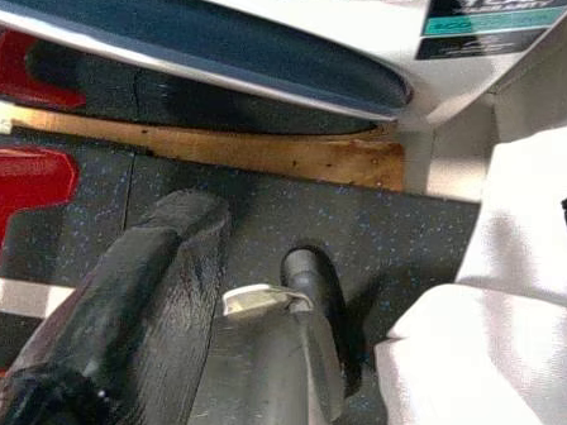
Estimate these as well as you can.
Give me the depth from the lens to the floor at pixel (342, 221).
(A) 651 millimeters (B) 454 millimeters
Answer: (A) 651 millimeters
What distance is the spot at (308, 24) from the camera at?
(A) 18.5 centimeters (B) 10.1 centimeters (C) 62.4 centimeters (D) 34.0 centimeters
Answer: (A) 18.5 centimeters
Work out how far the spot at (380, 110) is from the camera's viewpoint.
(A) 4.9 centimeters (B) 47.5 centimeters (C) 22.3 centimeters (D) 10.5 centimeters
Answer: (C) 22.3 centimeters
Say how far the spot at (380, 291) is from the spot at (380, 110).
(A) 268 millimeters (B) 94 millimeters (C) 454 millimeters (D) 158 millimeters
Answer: (C) 454 millimeters
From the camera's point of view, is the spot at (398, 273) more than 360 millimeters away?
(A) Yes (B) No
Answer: (A) Yes
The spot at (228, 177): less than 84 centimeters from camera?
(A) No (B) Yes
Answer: (B) Yes
